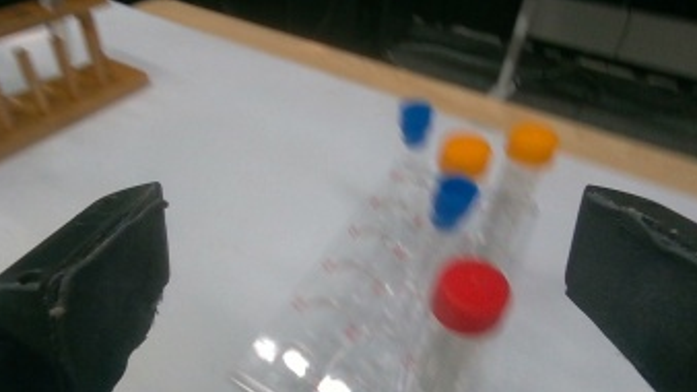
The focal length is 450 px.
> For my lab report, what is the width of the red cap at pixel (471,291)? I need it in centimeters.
1.8 centimeters
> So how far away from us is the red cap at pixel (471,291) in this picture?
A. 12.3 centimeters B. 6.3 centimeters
A
